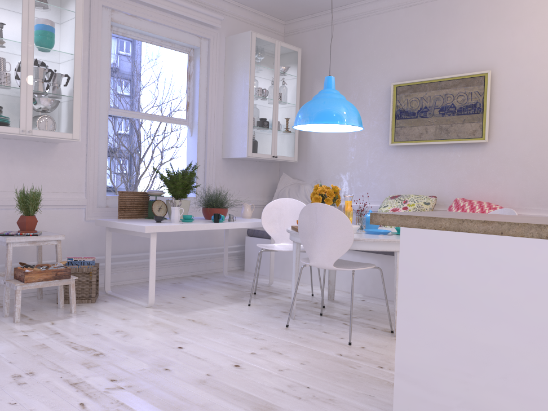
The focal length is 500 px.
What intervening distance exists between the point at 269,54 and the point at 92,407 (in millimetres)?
4171

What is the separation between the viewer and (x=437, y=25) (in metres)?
4.77

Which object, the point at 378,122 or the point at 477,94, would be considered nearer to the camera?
the point at 477,94

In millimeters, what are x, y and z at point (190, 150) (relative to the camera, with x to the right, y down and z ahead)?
(-886, -589, 5321)

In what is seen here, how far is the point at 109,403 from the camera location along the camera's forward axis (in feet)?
6.87

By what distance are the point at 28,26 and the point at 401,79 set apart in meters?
3.38

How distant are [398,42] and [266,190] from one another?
222 cm

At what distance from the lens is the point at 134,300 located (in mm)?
3917

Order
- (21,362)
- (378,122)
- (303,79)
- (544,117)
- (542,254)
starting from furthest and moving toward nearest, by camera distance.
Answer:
(303,79), (378,122), (544,117), (21,362), (542,254)

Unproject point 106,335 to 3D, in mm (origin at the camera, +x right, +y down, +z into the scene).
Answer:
(-1016, 786, 3034)

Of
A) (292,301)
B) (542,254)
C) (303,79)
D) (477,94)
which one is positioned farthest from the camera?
(303,79)

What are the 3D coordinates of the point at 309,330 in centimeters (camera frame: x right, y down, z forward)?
(23, 82, 328)

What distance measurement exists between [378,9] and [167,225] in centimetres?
323

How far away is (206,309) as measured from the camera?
3740mm

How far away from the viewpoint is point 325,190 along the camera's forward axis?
367cm

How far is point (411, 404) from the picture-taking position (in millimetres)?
1818

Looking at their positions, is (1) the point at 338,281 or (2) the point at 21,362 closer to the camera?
(2) the point at 21,362

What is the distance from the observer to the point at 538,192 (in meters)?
4.19

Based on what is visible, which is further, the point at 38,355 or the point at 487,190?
the point at 487,190

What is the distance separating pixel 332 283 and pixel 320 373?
171cm

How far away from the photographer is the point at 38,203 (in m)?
3.55

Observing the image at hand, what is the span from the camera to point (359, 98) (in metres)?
5.37

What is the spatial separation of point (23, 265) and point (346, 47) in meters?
3.89
